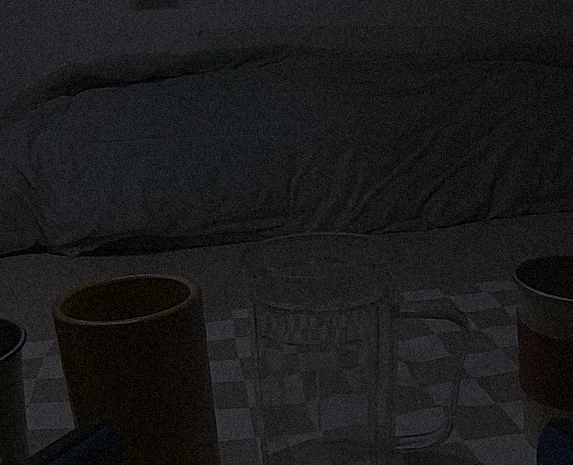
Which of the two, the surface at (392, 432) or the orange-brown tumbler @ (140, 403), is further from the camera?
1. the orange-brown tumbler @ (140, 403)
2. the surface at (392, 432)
2. the surface at (392, 432)

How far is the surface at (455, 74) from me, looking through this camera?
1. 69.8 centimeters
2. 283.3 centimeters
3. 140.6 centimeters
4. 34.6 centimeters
3. 140.6 centimeters

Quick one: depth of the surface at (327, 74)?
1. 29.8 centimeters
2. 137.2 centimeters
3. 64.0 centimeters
2. 137.2 centimeters

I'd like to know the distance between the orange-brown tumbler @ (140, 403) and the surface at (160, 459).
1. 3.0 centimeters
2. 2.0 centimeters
1. 3.0 centimeters

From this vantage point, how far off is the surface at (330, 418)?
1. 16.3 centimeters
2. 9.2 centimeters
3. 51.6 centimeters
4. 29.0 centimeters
4. 29.0 centimeters

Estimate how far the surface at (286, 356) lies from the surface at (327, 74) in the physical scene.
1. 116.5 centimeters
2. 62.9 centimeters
1. 116.5 centimeters

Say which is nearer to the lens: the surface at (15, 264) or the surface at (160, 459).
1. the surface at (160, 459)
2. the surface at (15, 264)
1. the surface at (160, 459)

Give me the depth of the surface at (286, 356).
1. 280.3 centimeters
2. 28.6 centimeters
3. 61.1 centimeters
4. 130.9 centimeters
2. 28.6 centimeters

